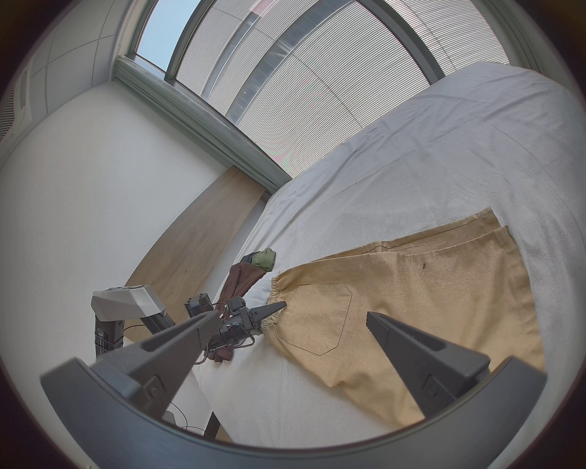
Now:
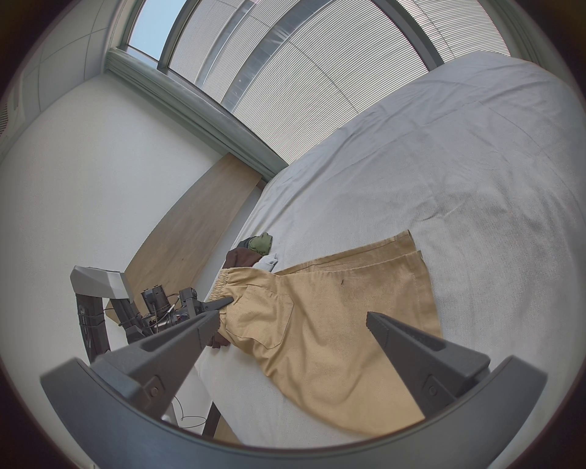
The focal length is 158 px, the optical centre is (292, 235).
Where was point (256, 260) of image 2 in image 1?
[259, 277]
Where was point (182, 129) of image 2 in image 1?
[188, 141]
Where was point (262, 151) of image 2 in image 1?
[266, 165]
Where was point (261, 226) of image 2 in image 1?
[265, 240]
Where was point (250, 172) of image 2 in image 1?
[254, 185]
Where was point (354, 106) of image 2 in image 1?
[357, 120]
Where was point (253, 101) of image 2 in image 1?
[258, 115]
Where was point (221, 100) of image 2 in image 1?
[226, 112]
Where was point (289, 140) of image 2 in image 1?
[293, 154]
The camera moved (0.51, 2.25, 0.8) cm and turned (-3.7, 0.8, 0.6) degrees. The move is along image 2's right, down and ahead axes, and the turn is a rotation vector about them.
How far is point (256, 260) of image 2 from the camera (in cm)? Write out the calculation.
Match in image 1: (259, 277)
Lens distortion: small
With the camera's turn undone = (259, 277) rotated by (3.7, -0.8, -0.6) degrees = (258, 267)
Shift in y = 267 - 260 = 7 px, too small to triangulate
Depth ≈ 52.7 cm
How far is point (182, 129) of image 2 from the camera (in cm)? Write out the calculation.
Match in image 1: (188, 141)
Lens distortion: too large to triangulate
Depth ≈ 110.2 cm
